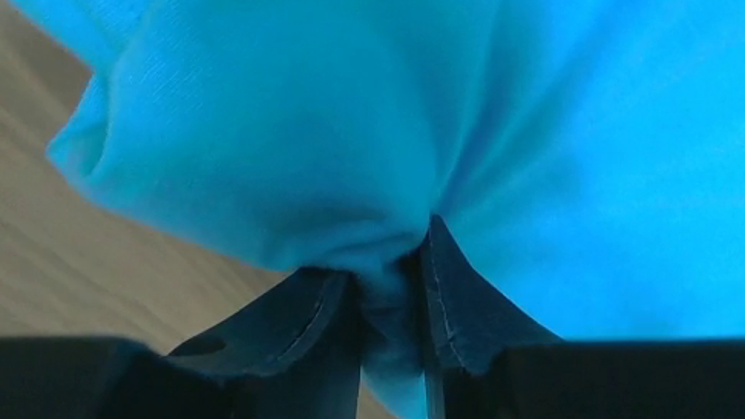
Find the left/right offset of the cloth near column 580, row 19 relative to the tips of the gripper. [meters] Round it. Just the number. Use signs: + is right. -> 0.04
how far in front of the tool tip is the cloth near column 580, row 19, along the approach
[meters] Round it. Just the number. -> 0.03
